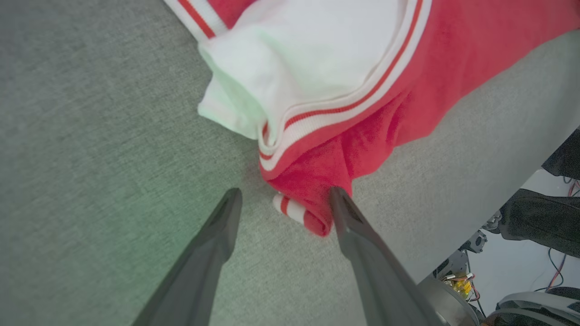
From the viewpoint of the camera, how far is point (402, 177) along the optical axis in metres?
0.167

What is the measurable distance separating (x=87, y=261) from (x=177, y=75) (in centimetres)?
9.7

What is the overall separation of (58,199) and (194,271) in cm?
7.9

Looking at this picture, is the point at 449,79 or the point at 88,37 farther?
the point at 449,79

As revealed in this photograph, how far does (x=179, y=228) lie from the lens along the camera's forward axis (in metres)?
0.111

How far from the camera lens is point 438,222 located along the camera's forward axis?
200 millimetres

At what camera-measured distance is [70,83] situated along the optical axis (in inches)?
3.46

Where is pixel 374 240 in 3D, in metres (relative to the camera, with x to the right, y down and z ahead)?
(0.028, 0.022, 0.073)

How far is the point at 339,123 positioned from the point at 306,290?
11.6 cm

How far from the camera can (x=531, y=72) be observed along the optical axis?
0.226 metres

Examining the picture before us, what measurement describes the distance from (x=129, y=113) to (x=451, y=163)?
0.765ft

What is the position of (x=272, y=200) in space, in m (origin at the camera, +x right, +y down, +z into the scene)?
(-0.011, 0.016, 0.127)

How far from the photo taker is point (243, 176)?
0.119 metres

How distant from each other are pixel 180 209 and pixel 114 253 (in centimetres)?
3.6

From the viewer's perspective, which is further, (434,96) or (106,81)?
(434,96)

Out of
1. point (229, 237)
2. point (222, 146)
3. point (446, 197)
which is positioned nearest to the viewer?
point (229, 237)

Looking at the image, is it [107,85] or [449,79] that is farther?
[449,79]

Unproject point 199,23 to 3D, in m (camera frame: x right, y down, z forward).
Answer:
(-0.042, -0.069, 0.098)

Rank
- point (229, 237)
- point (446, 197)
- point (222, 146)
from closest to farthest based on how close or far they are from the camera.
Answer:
point (229, 237) → point (222, 146) → point (446, 197)

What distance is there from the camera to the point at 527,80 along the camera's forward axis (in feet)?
0.737

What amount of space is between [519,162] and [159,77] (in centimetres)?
36.4

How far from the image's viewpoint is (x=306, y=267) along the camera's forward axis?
14.7 cm

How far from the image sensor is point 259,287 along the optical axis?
5.33 inches
